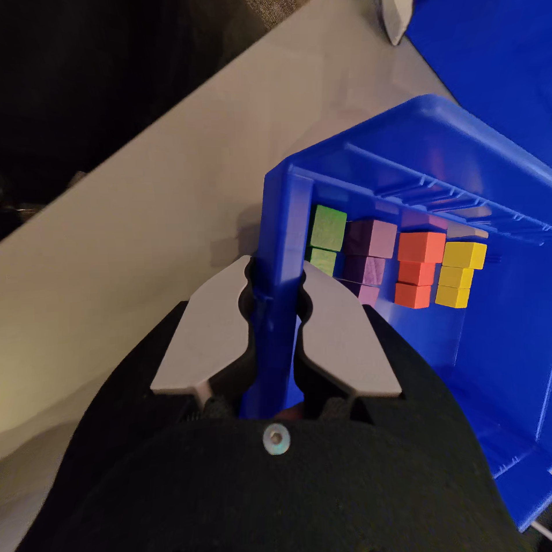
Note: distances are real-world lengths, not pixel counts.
* **spatial distance the spot at pixel (x=415, y=444) to the spot at pixel (x=86, y=150):** 23 cm
* **dist the spot at pixel (x=318, y=173) to the spot at pixel (x=235, y=44):** 22 cm
* **estimated depth of the spot at pixel (x=411, y=334):** 24 cm
* **the spot at pixel (x=483, y=382) depth estimate:** 25 cm
* **distance from camera to the spot at pixel (x=318, y=173):** 11 cm
* **the spot at pixel (x=86, y=150) depth beyond the spot at pixel (x=415, y=444):** 11 cm
